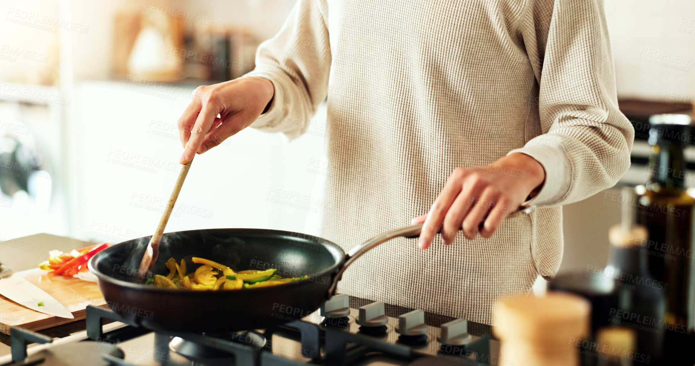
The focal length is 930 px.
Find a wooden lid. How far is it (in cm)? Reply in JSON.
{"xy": [542, 318], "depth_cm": 63.1}
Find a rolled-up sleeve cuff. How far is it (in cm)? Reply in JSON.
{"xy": [552, 171], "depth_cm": 110.4}
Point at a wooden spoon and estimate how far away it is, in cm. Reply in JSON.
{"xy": [160, 228], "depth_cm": 112.6}
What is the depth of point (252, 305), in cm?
98.4
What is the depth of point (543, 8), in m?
1.252
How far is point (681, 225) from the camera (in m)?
1.380
